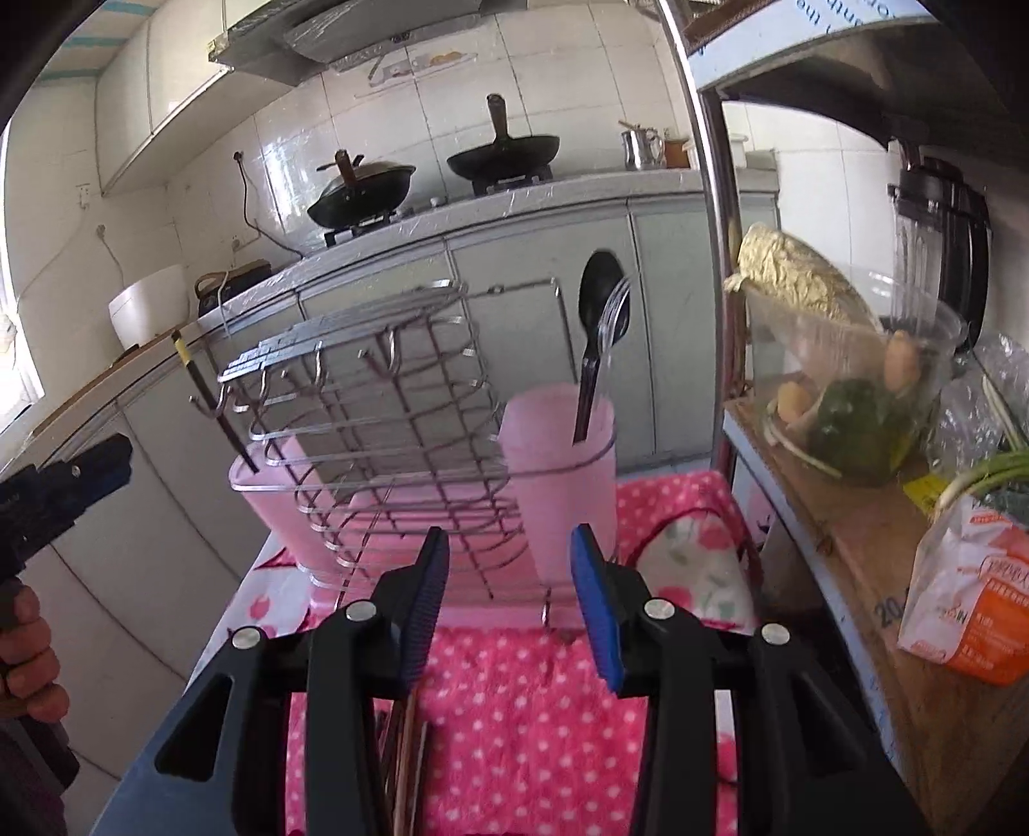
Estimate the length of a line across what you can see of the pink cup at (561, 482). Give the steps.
Actual size ≈ 5.4 cm
Edge pixels: (515, 495), (615, 469)
Size in pixels = √((615 − 515)² + (495 − 469)²) = 103 px
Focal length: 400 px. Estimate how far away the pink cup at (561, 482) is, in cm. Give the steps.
Distance = focal length × actual size / size in pixels = 400 × 5.4 / 103 = 21.0 cm
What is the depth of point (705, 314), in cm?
83.0
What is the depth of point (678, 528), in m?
0.319
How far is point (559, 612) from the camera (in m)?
0.253
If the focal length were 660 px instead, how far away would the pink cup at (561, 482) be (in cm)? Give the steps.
Distance = focal length × actual size / size in pixels = 660 × 5.4 / 103 = 34.6 cm
